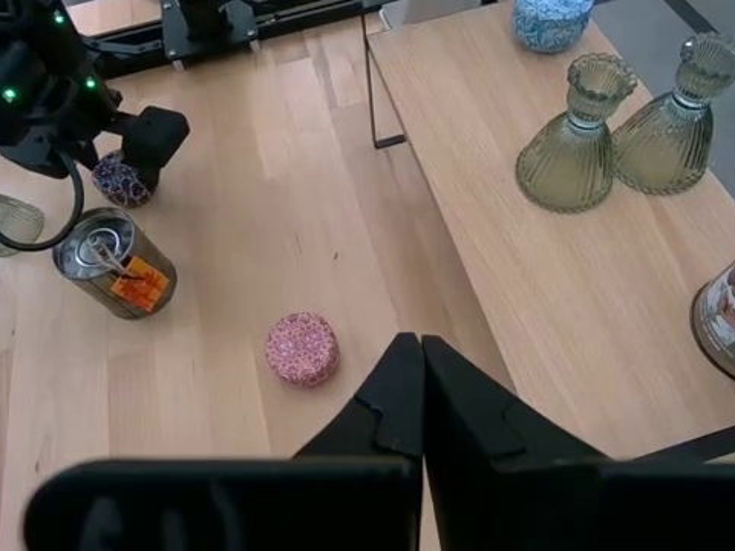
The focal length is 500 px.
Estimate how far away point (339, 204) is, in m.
0.546
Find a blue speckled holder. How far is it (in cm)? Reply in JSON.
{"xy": [539, 31], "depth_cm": 40.4}
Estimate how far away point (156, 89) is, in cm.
65.6
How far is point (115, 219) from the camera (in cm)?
44.8
